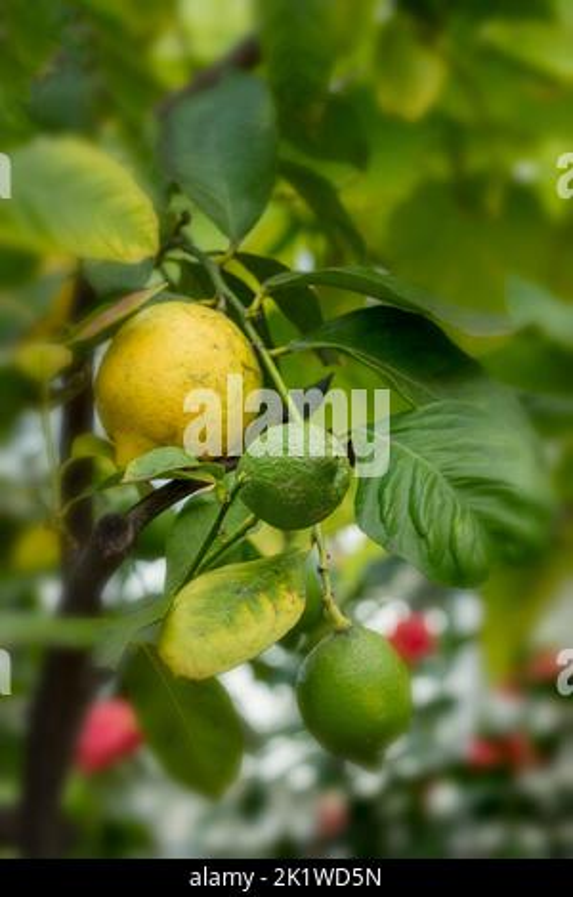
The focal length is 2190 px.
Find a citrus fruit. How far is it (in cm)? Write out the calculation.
Position in the image: (169, 375)
Opposite edges: (106, 428), (232, 323)
Apparent size = √((232 - 106)² + (428 - 323)²) = 164 px
Real size ≈ 7.3 cm
Depth = focal length · real size / apparent size = 2190 · 7.3 / 164 = 97.5 cm
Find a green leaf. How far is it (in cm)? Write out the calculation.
Position in the image: (394, 296)
Opposite edges: (272, 277), (510, 327)
Apparent size = √((510 - 272)² + (327 - 277)²) = 243 px
Real size ≈ 10.8 cm
Depth = focal length · real size / apparent size = 2190 · 10.8 / 243 = 97.3 cm
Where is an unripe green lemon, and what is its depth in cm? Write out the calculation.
Position in the image: (354, 695)
Opposite edges: (346, 630), (367, 766)
Apparent size = √((367 - 346)² + (766 - 630)²) = 138 px
Real size ≈ 6.0 cm
Depth = focal length · real size / apparent size = 2190 · 6.0 / 138 = 95.2 cm
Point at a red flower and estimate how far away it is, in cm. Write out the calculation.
Position in the image: (107, 735)
Opposite edges: (84, 771), (127, 701)
Apparent size = √((127 - 84)² + (771 - 701)²) = 82 px
Real size ≈ 7.9 cm
Depth = focal length · real size / apparent size = 2190 · 7.9 / 82 = 211.0 cm
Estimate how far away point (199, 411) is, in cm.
96.3
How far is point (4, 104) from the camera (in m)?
1.21
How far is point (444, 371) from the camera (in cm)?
98.0
